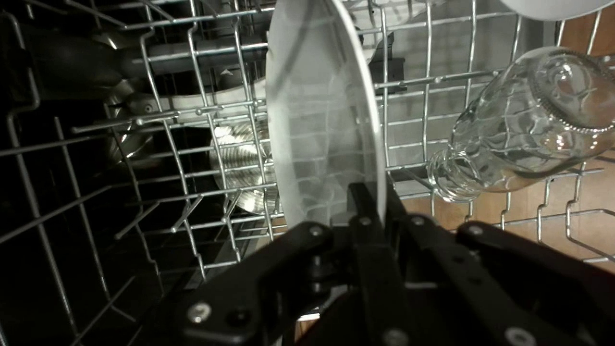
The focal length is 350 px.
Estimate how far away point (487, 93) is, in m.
0.246
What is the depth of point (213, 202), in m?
0.399
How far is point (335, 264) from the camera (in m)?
0.122
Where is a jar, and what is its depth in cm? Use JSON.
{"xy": [534, 120], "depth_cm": 21.6}
